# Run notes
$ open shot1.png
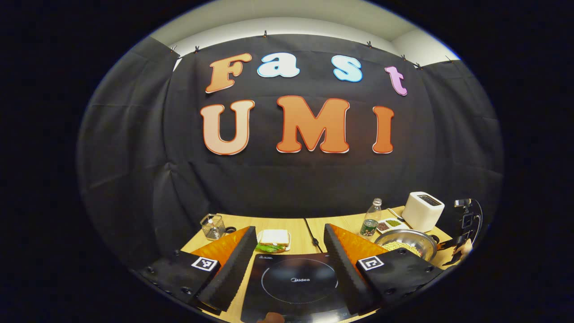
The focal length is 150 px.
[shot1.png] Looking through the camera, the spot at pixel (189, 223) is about 661 mm away.
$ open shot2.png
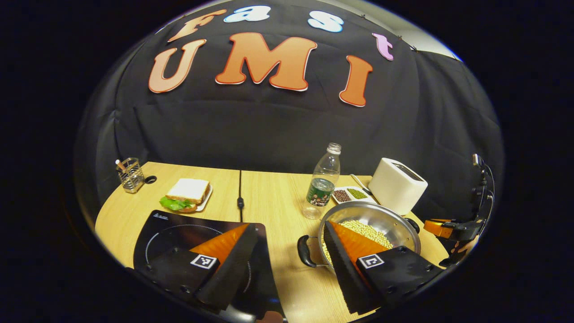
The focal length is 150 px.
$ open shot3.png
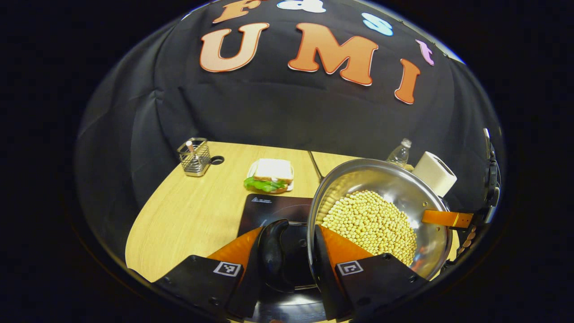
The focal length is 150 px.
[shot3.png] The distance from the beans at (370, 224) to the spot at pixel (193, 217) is 328 mm.
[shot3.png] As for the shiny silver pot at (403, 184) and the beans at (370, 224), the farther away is the shiny silver pot.
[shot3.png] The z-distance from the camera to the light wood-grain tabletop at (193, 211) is 246 mm.
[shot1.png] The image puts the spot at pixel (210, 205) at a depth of 718 mm.
